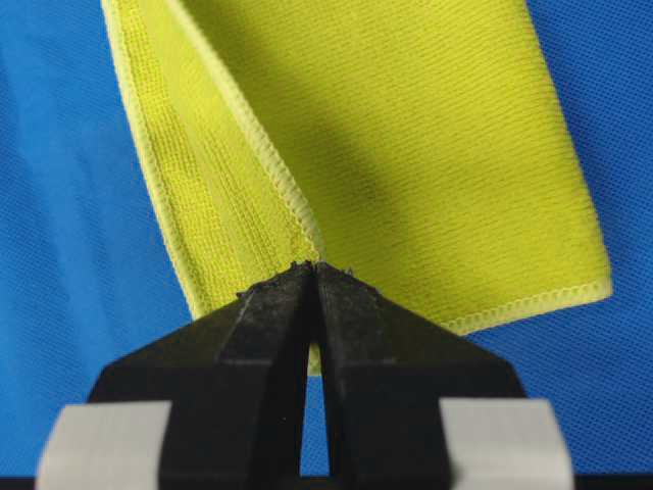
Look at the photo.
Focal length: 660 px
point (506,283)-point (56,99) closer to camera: point (506,283)
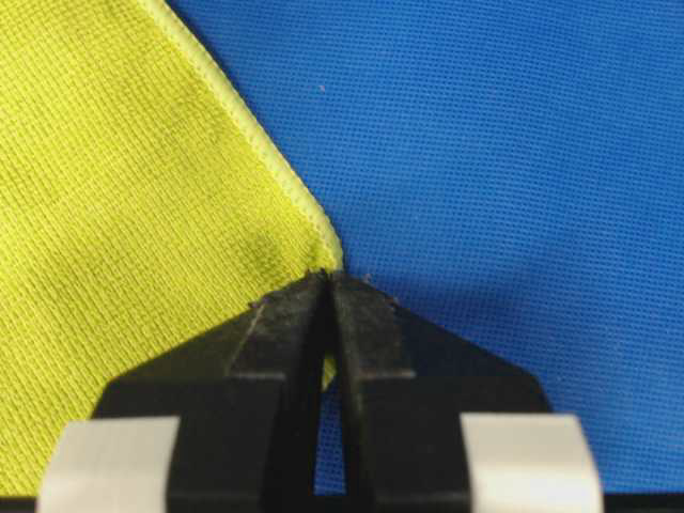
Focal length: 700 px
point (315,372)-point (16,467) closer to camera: point (315,372)
